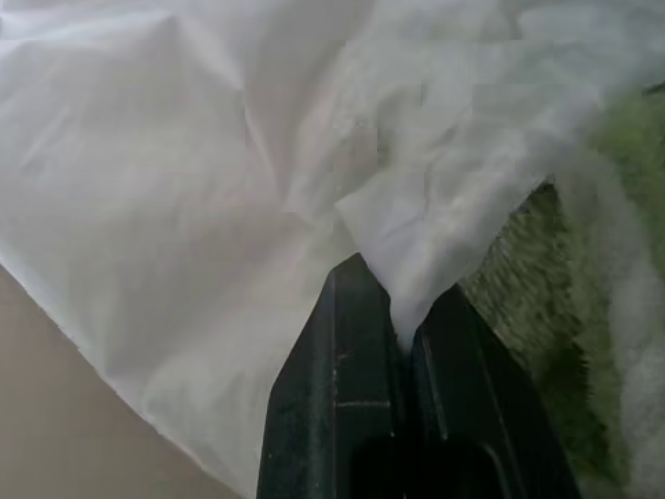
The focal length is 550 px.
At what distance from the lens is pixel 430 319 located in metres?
0.069

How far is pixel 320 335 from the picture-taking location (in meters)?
0.068

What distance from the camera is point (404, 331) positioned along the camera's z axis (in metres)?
0.070

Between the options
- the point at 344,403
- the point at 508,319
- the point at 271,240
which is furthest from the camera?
the point at 271,240

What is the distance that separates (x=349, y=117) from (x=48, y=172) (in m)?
0.107

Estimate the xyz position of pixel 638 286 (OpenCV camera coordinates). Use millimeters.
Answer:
(44, 5, 78)

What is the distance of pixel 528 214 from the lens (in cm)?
8.1

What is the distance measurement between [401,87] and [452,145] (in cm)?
2.7

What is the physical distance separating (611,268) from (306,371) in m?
0.048

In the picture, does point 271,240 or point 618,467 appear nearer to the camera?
point 618,467

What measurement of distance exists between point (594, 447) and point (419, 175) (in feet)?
0.153

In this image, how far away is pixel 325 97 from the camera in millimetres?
123

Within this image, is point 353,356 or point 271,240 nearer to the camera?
point 353,356

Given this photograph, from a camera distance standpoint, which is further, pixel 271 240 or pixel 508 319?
pixel 271 240

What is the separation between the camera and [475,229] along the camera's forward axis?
0.232 ft

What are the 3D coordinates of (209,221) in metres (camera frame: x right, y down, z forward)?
(-0.030, -0.007, 0.134)

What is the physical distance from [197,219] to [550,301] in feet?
0.286

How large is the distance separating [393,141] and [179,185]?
0.225 feet

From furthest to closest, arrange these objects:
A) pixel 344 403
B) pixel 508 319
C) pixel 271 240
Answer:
pixel 271 240, pixel 508 319, pixel 344 403

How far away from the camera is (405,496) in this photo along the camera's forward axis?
0.064m

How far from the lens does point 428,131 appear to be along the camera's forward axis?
0.280 ft

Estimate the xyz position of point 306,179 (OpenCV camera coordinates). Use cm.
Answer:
(-0.6, -1.5, 11.8)

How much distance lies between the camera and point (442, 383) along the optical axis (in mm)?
63
